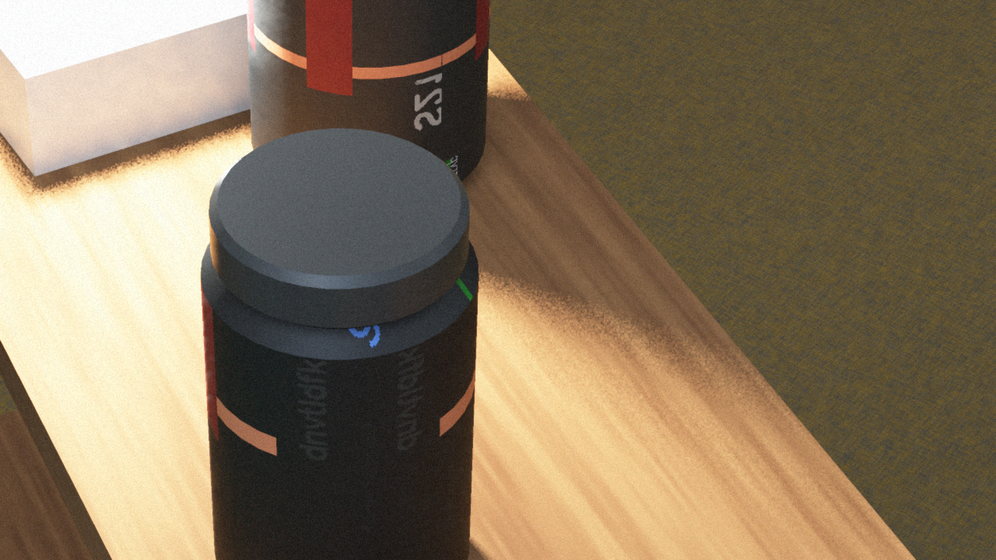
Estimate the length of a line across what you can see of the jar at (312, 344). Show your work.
Physical size ≈ 6.2 cm
Edge pixels: (204, 344), (475, 344)
Size in the image = 475 - 204 = 271 px
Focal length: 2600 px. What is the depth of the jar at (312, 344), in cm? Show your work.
Depth = focal length × physical size / size in the image = 2600 × 6.2 / 271 = 59.5 cm
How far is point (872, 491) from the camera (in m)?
2.407
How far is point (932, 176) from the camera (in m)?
2.793
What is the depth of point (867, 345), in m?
2.570
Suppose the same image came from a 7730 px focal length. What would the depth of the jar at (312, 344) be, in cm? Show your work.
Depth = focal length × physical size / size in the image = 7730 × 6.2 / 271 = 176.8 cm
